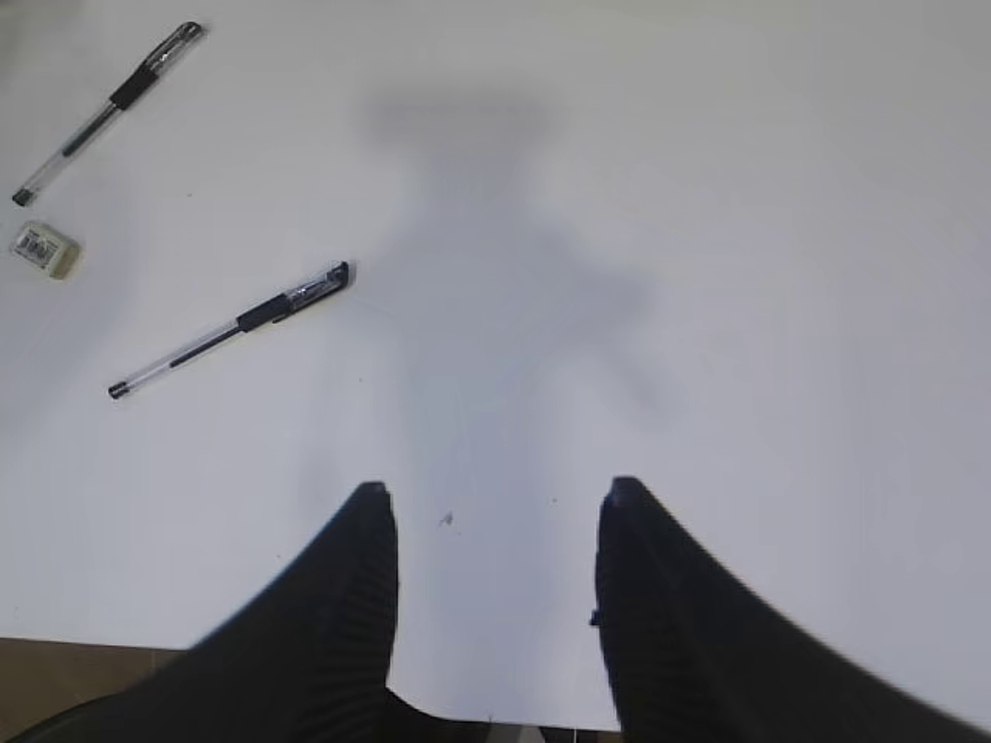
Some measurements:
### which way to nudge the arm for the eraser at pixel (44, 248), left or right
left

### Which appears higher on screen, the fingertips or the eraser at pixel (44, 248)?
the eraser at pixel (44, 248)

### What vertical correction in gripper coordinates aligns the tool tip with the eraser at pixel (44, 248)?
down 0.060 meters

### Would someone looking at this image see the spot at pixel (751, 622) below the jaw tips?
yes

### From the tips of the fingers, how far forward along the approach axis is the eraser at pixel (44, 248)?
about 0.331 meters

